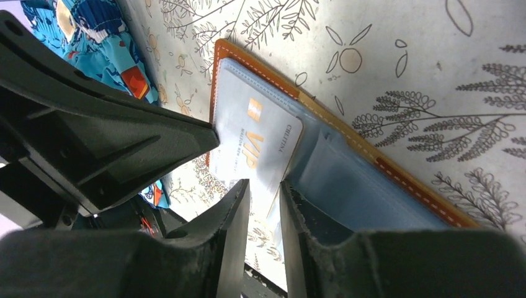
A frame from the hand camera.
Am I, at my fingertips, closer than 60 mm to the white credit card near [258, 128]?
Yes
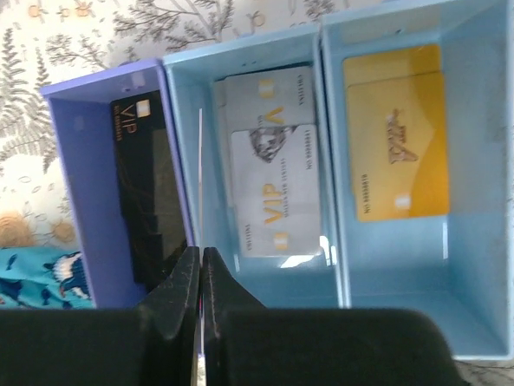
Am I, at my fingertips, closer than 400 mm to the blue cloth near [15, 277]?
Yes
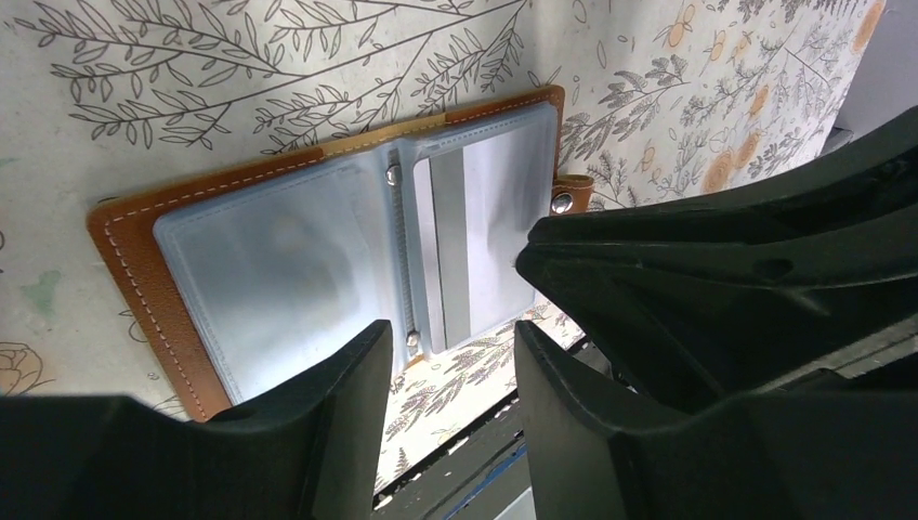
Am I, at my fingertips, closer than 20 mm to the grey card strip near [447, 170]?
No
